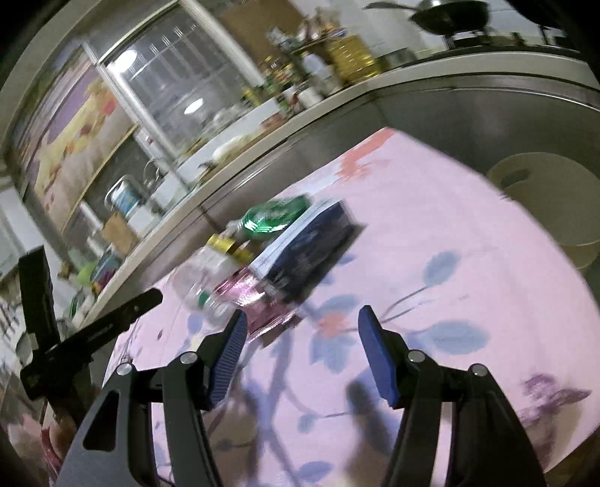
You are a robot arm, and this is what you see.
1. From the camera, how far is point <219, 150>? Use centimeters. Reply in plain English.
The distance from the camera to point <219, 150> is 95.3 centimeters.
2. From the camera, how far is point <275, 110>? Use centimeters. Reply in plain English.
The distance from the camera to point <275, 110> is 103.8 centimeters.
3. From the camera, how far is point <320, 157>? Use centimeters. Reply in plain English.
The distance from the camera to point <320, 157> is 75.6 centimeters.
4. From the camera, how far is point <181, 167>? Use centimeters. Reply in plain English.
The distance from the camera to point <181, 167> is 107.1 centimeters.
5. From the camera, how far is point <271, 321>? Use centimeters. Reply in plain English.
The distance from the camera to point <271, 321> is 22.4 centimeters.
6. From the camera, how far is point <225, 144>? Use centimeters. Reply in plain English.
The distance from the camera to point <225, 144> is 96.0 centimeters.
